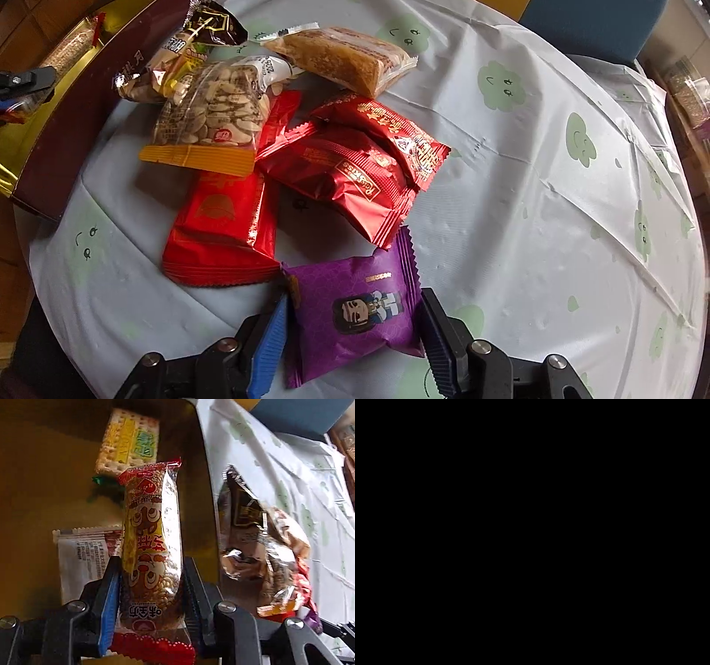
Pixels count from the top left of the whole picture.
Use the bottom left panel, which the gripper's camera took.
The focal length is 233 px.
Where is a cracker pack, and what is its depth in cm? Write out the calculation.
Pixel: (128, 442)
Endpoints: (102, 439), (156, 454)
Apparent size = √((156 - 102)² + (454 - 439)²) = 56 px
Actual size ≈ 4.7 cm
Depth = focal length · actual size / apparent size = 233 · 4.7 / 56 = 19.6 cm
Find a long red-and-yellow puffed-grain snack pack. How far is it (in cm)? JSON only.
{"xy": [151, 539], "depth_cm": 10.4}
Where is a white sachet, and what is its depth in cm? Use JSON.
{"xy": [80, 558], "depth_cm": 14.0}
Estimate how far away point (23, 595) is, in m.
0.130
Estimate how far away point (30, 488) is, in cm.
16.3
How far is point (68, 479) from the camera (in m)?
0.181
